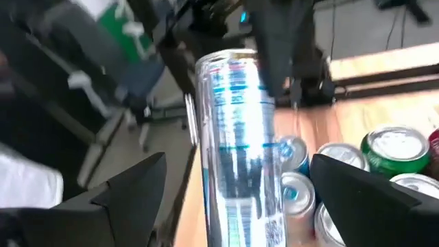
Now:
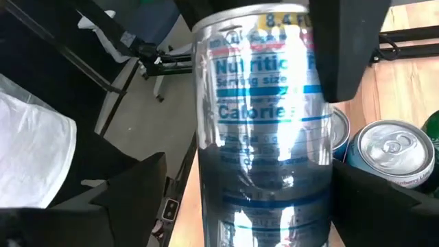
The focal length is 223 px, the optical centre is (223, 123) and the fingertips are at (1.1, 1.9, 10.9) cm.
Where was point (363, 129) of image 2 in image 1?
[319, 151]
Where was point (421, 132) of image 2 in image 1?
[358, 149]
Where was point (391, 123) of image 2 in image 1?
[337, 144]
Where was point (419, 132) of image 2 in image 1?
[357, 149]
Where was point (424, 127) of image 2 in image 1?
[361, 146]
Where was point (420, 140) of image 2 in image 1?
[357, 155]
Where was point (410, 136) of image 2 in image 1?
[351, 153]
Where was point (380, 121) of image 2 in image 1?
[329, 144]
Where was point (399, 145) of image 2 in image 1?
[344, 159]
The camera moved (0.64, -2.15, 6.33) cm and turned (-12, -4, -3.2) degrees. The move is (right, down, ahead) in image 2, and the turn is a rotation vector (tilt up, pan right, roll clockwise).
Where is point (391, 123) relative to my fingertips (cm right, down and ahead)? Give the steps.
Match in image 1: (337, 144)
Lens distortion: small
Corrected for the turn = (337, 144) rotated by (12, 4, 3.2) degrees = (357, 104)
Parallax in x = 357 - 391 = -34 px
Pixels from centre = 357 - 223 = 134 px
Depth = (focal length * move right - pixels from centre * move ahead) / parallax = (223 * 0.64 - 134 * 6.33) / (-34) = (142.72 - 848.22) / (-34) = -705.5 / (-34) = 20.8 cm
Right of the camera: about 15.9 cm
Down from the camera: about 0.0 cm
Offset = (right, down, depth) - fingertips = (15.9, 0.0, 20.8) - (1.1, 1.9, 10.9) = (14.8, -1.9, 9.9) cm
Between the fingers? no
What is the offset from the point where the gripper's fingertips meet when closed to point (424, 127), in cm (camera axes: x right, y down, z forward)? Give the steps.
Match in image 1: (361, 146)
Lens distortion: small
Corrected for the turn = (361, 146) rotated by (12, 4, 3.2) degrees = (383, 108)
Parallax in x = 383 - 424 = -41 px
Pixels from centre = 383 - 223 = 160 px
Depth = (focal length * move right - pixels from centre * move ahead) / parallax = (223 * 0.64 - 160 * 6.33) / (-41) = (142.72 - 1012.8) / (-41) = -870.08 / (-41) = 21.2 cm
Right of the camera: about 19.4 cm
Down from the camera: about 0.4 cm
Offset = (right, down, depth) - fingertips = (19.4, 0.4, 21.2) - (1.1, 1.9, 10.9) = (18.3, -1.5, 10.3) cm
Between the fingers? no
